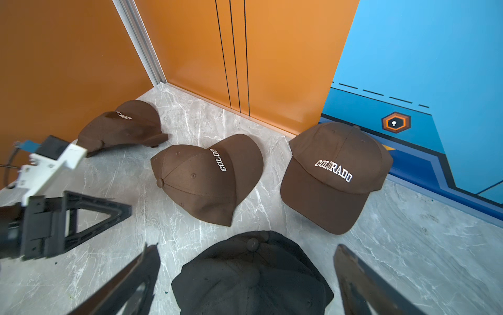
The separation between the fingertips and the black cap seen at (254, 274) measures 3 inches.
The off-center distance of the brown COLORADO cap seen at (131, 125) from the gripper centerline is 11 inches left.
Along the tool axis, the brown COLORADO cap seen at (131, 125) sits beyond the tool tip by 13 inches.
